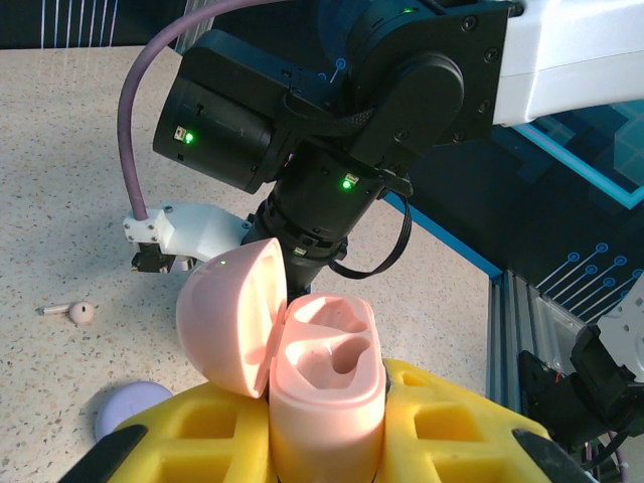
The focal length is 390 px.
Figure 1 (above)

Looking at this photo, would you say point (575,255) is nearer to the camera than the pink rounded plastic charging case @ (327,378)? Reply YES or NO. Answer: NO
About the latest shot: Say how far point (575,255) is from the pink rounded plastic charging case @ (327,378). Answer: Around 73.5 centimetres
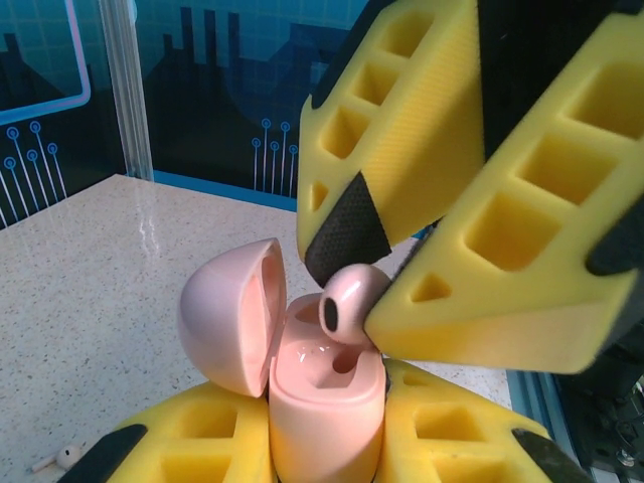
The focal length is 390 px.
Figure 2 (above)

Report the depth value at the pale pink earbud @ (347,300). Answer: Around 6.9 centimetres
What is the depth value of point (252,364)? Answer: Around 6.6 centimetres
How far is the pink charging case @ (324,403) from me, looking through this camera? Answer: Around 6.1 centimetres
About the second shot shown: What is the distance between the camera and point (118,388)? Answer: Around 36.5 centimetres
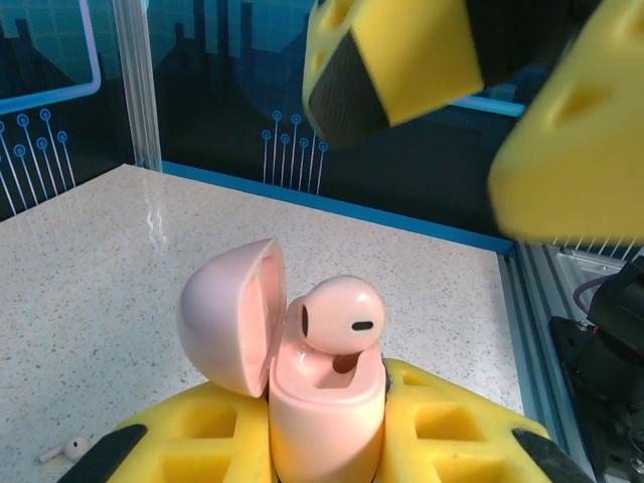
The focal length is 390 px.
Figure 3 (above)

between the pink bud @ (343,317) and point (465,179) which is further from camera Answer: Point (465,179)
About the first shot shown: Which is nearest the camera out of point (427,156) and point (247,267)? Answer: Point (247,267)
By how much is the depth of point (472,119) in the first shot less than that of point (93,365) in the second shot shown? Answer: 19.7 centimetres
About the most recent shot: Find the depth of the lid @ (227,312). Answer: Around 6.8 centimetres
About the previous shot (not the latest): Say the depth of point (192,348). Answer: Around 6.8 centimetres
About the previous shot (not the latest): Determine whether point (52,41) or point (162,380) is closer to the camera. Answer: Point (162,380)
